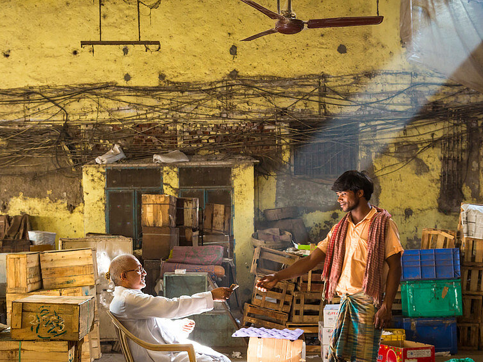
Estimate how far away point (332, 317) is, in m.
6.766
